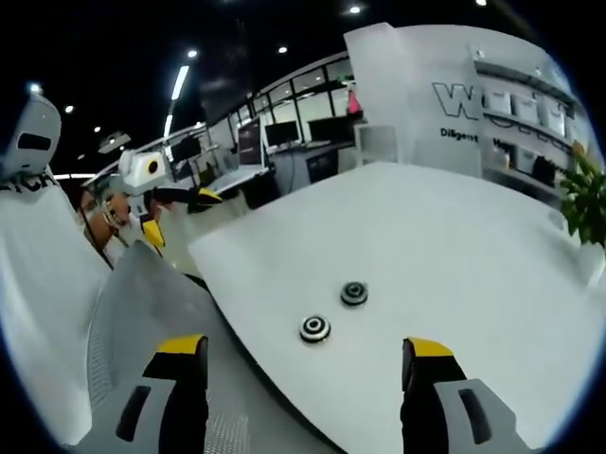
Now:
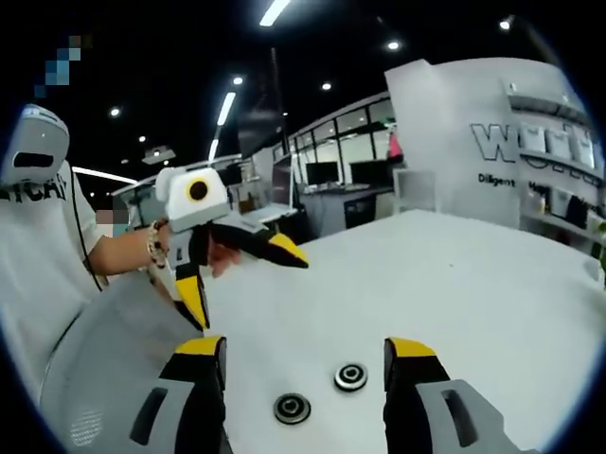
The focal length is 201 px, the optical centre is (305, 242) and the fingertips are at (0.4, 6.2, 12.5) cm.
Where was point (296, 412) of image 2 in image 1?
[319, 329]
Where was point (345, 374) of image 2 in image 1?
[349, 290]
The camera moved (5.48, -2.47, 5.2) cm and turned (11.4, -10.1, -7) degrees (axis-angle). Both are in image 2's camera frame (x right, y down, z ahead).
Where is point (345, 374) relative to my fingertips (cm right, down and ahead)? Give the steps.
Match in image 1: (349, 290)
Lens distortion: too large to triangulate
Estimated depth ≈ 20.8 cm
Right of the camera ≈ 5.0 cm
Down from the camera ≈ 16.5 cm
From the fingertips = (right, down, depth) - fingertips = (5.0, 16.5, 20.8) - (0.4, 6.2, 12.5) = (4.6, 10.3, 8.3) cm
Is that point where the fingertips would close? no
